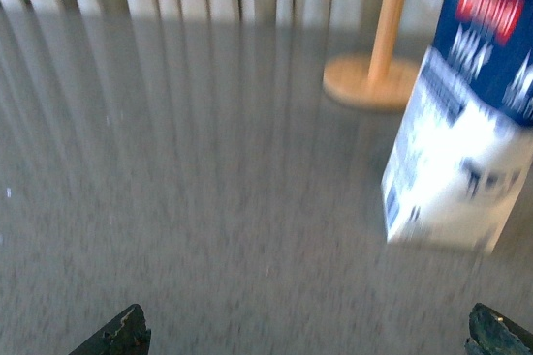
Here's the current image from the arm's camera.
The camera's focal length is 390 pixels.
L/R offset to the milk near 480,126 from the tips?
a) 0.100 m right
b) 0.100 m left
a
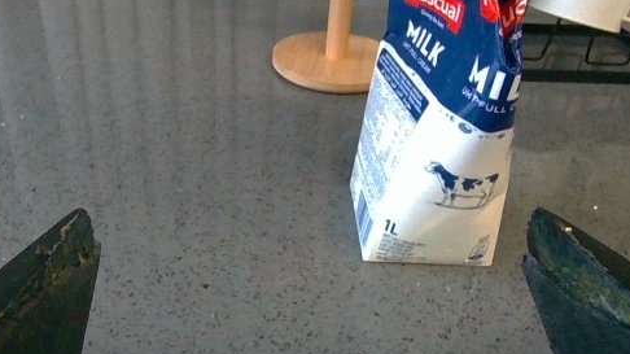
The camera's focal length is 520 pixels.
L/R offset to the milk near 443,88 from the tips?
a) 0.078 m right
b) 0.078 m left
a
